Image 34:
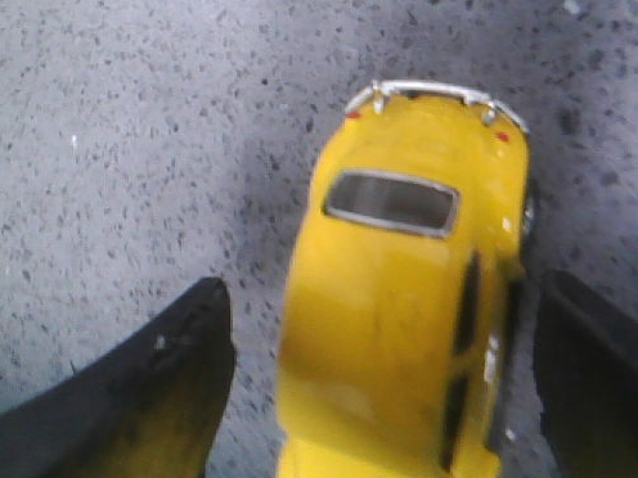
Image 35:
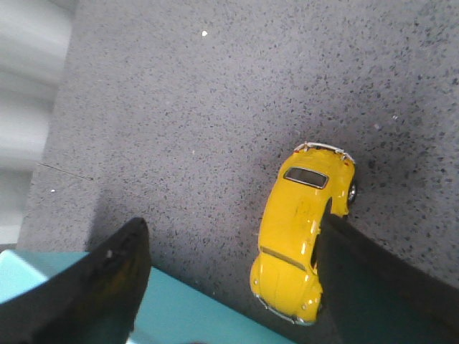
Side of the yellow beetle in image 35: right.
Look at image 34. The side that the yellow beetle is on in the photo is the right.
